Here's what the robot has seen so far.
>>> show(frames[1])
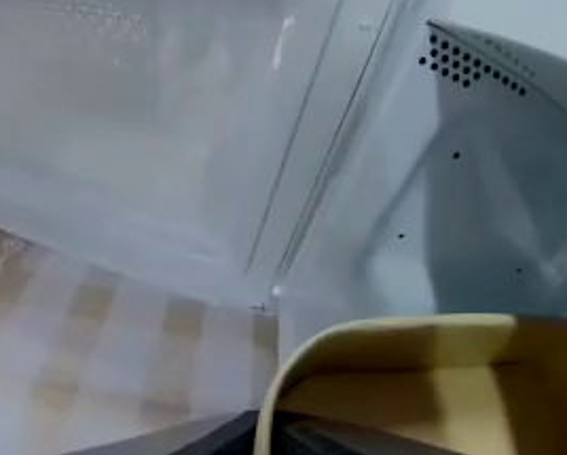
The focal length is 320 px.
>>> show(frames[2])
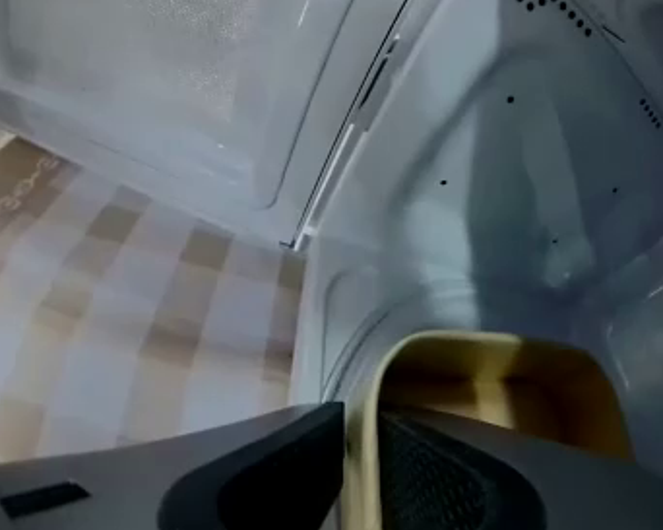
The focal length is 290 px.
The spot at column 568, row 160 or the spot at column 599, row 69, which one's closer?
the spot at column 599, row 69
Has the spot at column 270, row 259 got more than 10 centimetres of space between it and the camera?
yes
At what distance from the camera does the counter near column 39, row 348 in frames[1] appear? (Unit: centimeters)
17.5 centimetres
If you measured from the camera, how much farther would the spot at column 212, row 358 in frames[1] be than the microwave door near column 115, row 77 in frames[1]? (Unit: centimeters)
6.3 centimetres
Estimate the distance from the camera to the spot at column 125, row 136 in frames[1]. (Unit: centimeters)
17.0 centimetres
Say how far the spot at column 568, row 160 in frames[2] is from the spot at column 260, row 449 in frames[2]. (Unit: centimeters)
21.8 centimetres
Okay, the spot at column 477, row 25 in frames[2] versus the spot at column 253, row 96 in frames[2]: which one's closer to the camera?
the spot at column 477, row 25 in frames[2]
